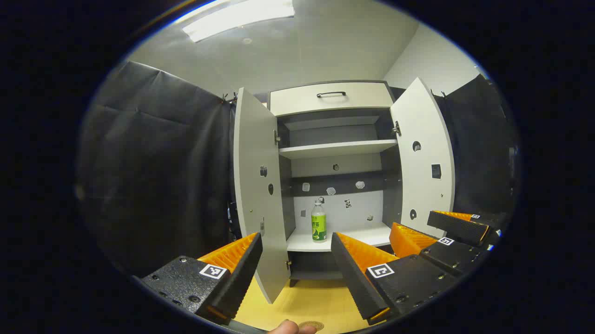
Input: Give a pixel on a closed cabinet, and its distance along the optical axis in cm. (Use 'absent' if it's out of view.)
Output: absent
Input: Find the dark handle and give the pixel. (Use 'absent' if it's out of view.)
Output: (332, 93)
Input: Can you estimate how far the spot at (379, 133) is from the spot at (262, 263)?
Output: 77.8cm
